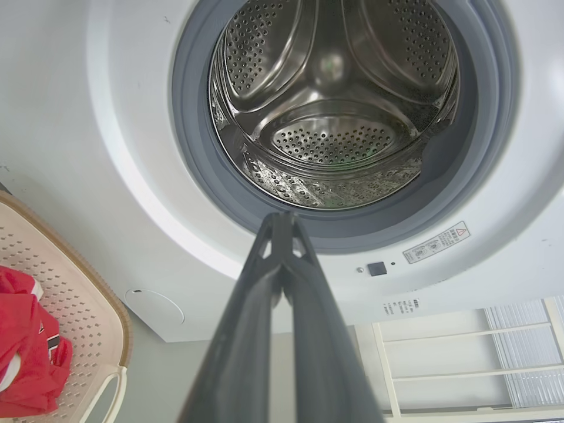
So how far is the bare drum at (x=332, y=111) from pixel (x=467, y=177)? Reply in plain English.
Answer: Just about 42.5 cm.
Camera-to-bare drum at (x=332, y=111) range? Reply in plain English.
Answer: Roughly 67.1 cm.
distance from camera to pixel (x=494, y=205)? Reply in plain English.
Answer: The camera is 31.7 cm from pixel (x=494, y=205).
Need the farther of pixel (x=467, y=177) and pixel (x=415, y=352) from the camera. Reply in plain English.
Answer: Pixel (x=415, y=352) is farther.
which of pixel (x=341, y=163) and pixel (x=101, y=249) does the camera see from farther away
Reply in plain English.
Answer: Pixel (x=341, y=163) is farther.
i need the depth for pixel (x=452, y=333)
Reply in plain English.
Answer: Maybe 176.6 cm.
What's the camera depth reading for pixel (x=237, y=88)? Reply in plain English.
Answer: Maybe 66.8 cm.
